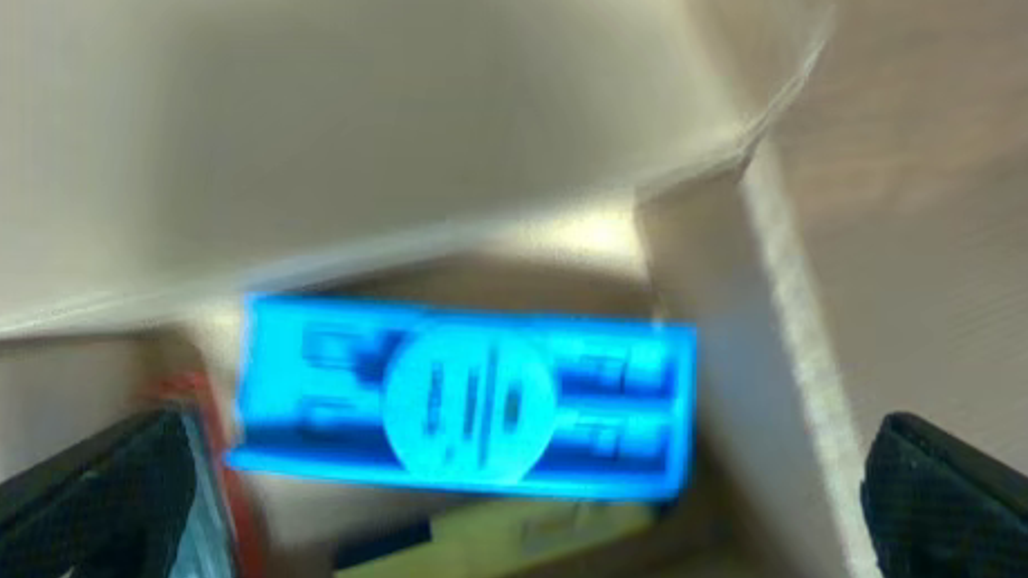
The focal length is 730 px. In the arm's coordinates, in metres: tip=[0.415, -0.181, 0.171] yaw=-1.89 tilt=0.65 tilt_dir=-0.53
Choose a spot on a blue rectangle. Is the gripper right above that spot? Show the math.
Blue rectangle: at (460, 399)
Spot straight below the gripper: (450, 377)
Gap right in the image ≈ 0.003 m
Gap up in the image ≈ -0.007 m
Image right, in the arm's axes = (cos(yaw), sin(yaw)) = (cos(-1.89), sin(-1.89)) = (-0.314, -0.949)
Image up, in the arm's axes = (-sin(yaw), cos(yaw)) = (0.949, -0.314)
Move = gap right * image right + gap up * image up = 0.003 * (-0.314, -0.949) + (-0.007) * (0.949, -0.314) = (-0.008, -0.001) m
Goal = tip + move = (0.415, -0.181) + (-0.008, -0.001) = (0.407, -0.182) m
Distance to move = sqrt((-0.008)^2 + (-0.001)^2) = 0.008 m
Lined up (within 0.02 m)? 0.008 < 0.02, so yes
